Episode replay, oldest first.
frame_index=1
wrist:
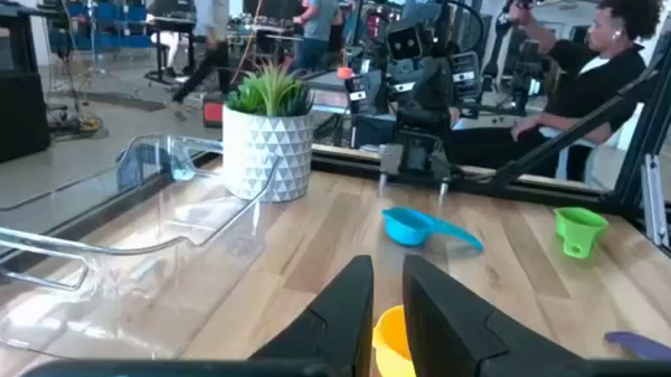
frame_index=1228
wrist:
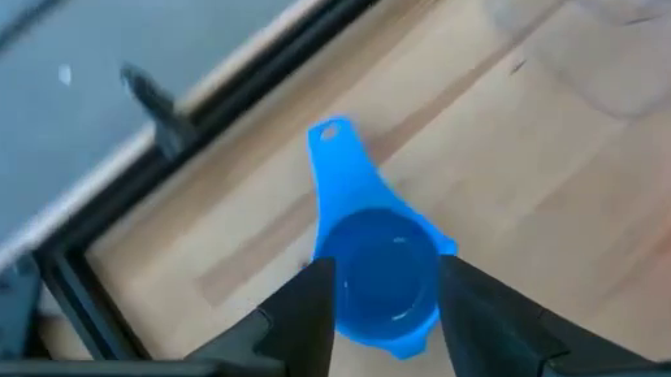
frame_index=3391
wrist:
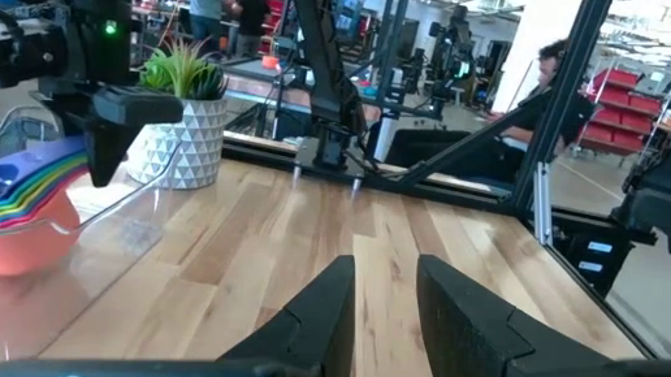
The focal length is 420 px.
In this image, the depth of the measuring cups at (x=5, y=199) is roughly 0.32 m.
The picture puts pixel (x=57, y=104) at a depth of 0.36 m.
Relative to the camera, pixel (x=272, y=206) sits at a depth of 0.60 m.
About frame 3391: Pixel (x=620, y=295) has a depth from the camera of 2.56 m.
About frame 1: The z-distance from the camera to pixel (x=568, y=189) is 0.75 m.
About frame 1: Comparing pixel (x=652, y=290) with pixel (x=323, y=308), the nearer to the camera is pixel (x=323, y=308).
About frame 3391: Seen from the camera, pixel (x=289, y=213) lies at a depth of 0.59 m.
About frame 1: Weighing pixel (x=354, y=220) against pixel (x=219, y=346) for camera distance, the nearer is pixel (x=219, y=346).
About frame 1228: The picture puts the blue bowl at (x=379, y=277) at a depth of 0.24 m.
